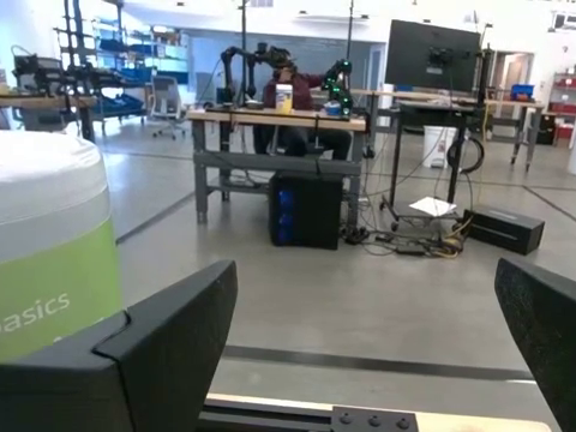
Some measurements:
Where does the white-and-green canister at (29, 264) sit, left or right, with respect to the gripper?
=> left
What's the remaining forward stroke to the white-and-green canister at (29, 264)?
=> roughly 26 mm
